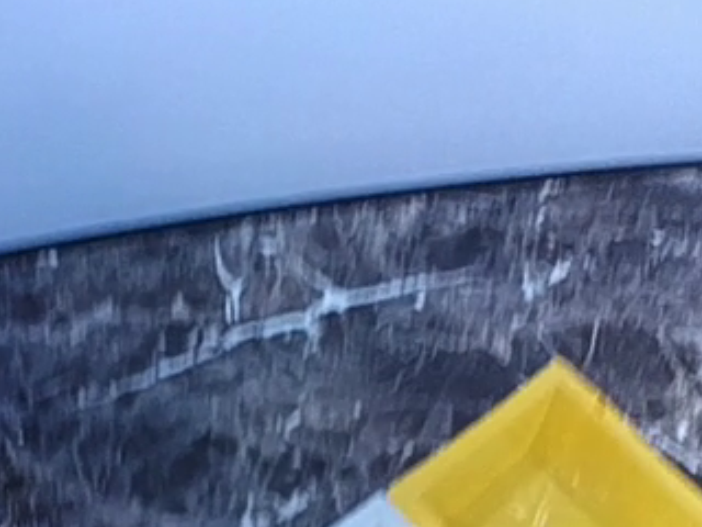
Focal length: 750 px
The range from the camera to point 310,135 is 55 centimeters.
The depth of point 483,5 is 50 centimeters.
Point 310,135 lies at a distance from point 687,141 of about 34 centimeters.
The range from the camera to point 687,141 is 63 centimeters.
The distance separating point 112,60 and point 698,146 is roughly 50 centimeters.
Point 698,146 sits 63 centimeters from the camera.
